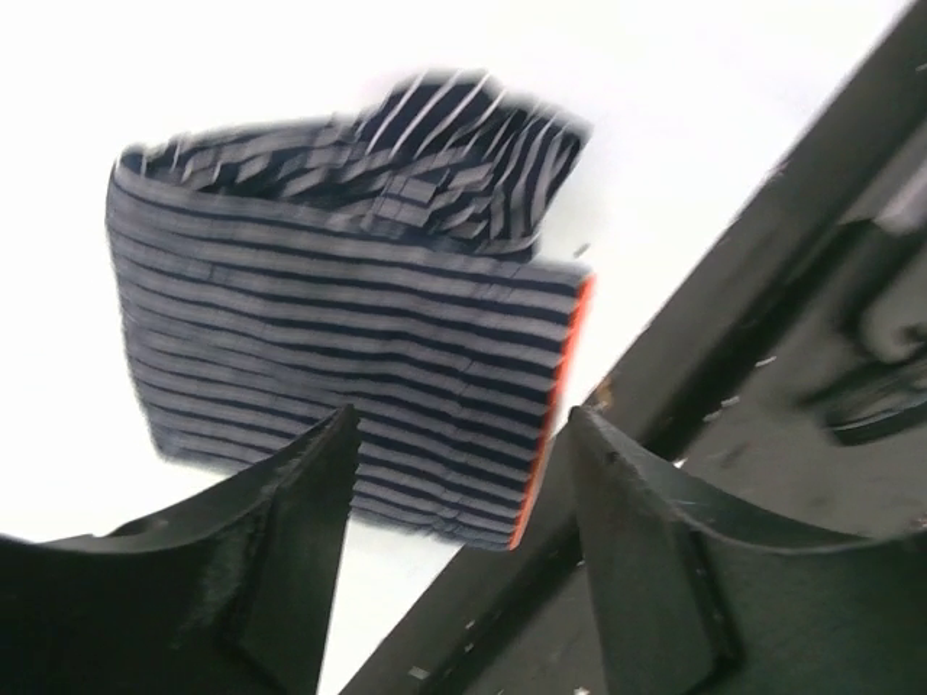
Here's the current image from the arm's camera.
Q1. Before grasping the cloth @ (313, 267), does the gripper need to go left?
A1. yes

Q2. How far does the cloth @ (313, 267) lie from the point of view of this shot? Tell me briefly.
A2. Relative to the camera, the cloth @ (313, 267) sits at a depth of 151 millimetres.

